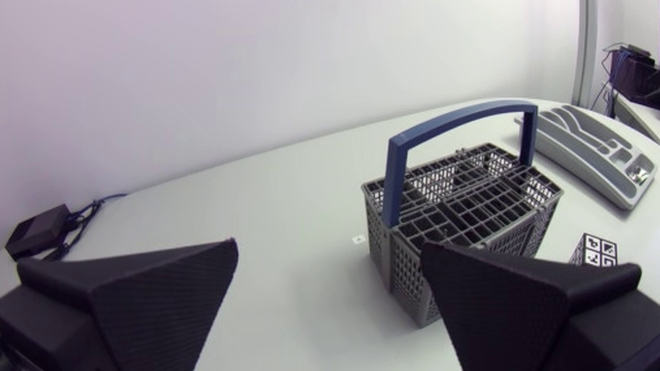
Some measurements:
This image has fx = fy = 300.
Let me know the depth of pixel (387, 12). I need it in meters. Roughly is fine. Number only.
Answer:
0.64
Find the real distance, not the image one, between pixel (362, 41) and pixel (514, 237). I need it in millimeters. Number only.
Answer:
589
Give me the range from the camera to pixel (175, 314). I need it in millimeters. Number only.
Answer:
62
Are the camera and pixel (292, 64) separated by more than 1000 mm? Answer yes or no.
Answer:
no
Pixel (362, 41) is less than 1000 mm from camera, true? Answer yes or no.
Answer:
yes
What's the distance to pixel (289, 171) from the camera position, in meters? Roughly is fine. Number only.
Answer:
0.63
